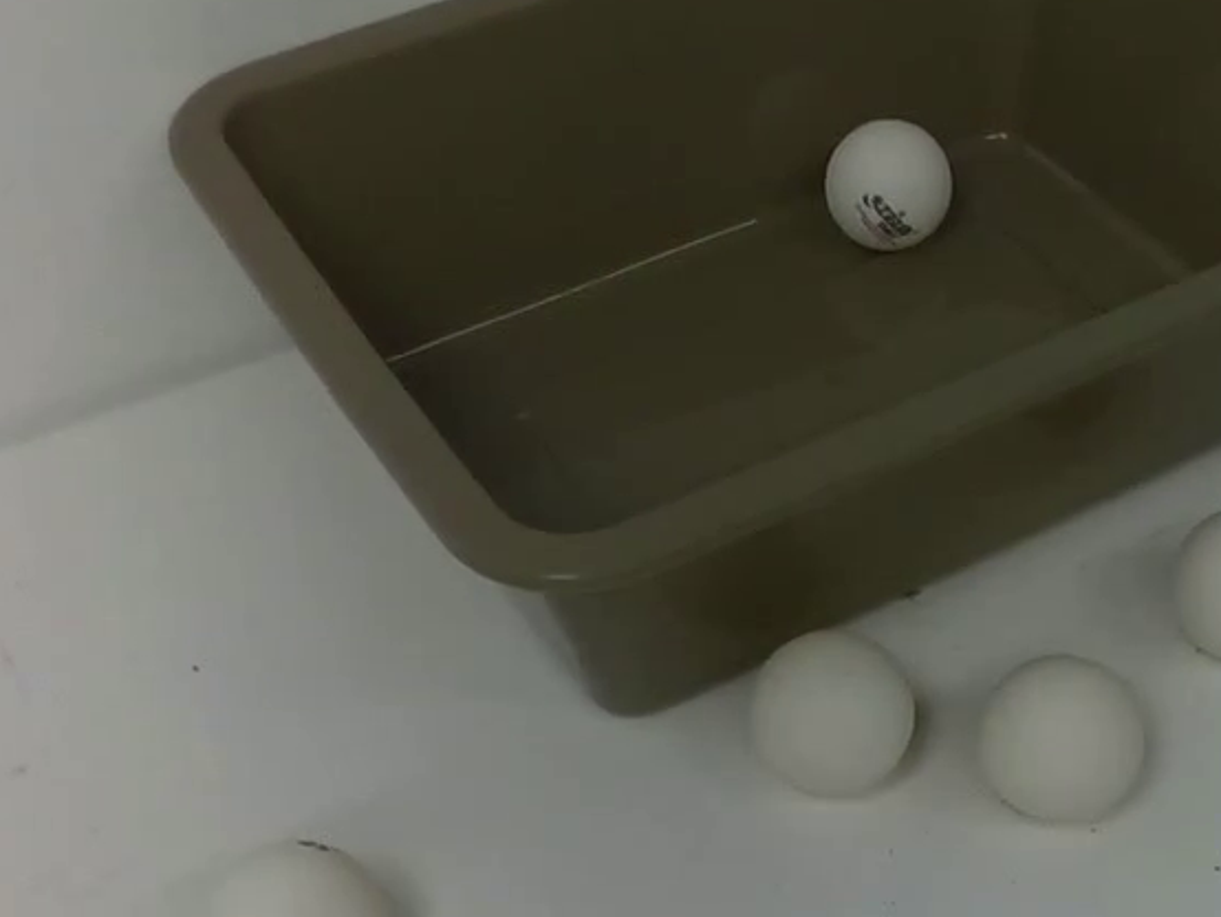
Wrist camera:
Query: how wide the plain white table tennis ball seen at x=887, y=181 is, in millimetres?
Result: 40 millimetres
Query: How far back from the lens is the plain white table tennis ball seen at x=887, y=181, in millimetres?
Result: 616 millimetres
